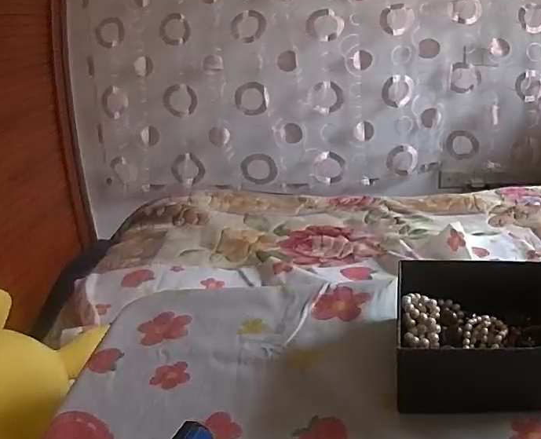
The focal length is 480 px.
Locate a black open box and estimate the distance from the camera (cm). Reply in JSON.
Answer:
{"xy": [487, 374], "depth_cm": 27.2}

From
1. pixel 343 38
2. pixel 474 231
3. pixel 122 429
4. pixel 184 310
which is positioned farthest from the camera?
pixel 343 38

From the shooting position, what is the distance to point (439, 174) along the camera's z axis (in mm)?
2155

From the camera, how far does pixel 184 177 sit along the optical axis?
2249 mm

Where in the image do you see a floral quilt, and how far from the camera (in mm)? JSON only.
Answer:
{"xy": [350, 232], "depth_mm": 1274}

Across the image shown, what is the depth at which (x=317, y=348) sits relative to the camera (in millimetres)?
387

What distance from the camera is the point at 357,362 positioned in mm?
363

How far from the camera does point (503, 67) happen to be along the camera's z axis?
1.917 m

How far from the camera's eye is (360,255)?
1145mm

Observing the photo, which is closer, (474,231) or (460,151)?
(474,231)

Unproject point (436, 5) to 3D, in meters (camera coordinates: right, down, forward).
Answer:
(0.655, -0.952, 1.875)

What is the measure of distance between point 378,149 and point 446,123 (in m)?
0.331

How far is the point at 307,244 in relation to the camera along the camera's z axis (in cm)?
123.7

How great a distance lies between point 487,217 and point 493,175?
928 millimetres

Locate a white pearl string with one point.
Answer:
(422,320)

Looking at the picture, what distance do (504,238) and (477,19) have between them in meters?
1.218

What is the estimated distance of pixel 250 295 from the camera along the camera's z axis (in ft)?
1.584

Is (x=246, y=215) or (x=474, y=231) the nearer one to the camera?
(x=474, y=231)

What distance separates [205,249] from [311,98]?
1106 mm

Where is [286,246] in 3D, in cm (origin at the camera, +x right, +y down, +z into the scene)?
(4.0, 6.7, 123.1)
